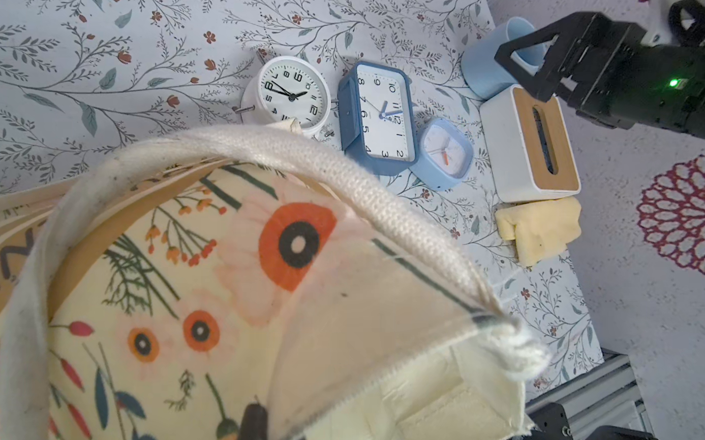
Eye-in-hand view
Give me the depth of point (528,275). Answer: Depth: 65.2cm.
Looking at this photo, what's the depth of point (190,238)? Answer: Depth: 14.9cm.
Quick check: how far is point (468,232) from point (671,358)? Answer: ~41.0cm
From where this photo was taken, how far away is point (142,302)? Answer: Its depth is about 13.6cm.
So how far away from us is point (122,265) in this picture? Answer: Depth: 14.1cm.
How far apart, point to point, are point (528,275) and point (364,78)? Answer: 41.6cm
Give the depth of point (671,358) relative to the camera. Answer: Approximately 70.4cm.
